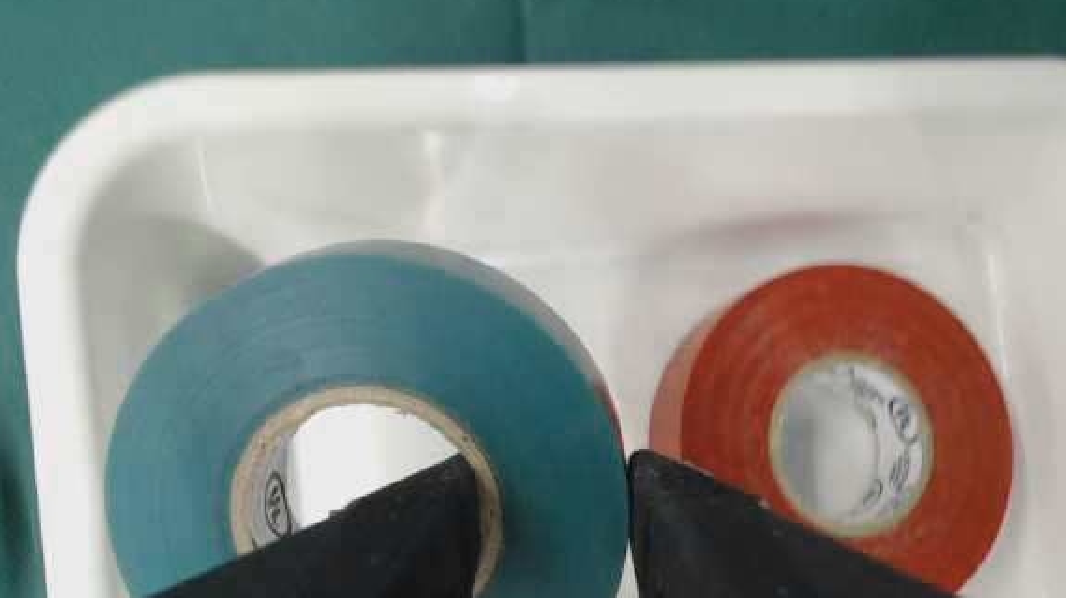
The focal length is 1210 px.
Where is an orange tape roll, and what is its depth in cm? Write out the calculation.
Position in the image: (839, 397)
Edges: (698, 328), (1011, 476)
Size in pixels = sqrt((1011 - 698)**2 + (476 - 328)**2) = 346 px
Physical size ~ 7.3 cm
Distance from the camera = focal length * physical size / size in pixels = 1210 * 7.3 / 346 = 25.5 cm
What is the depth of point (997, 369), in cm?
27.3
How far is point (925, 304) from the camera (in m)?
0.250
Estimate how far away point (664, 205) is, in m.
0.242
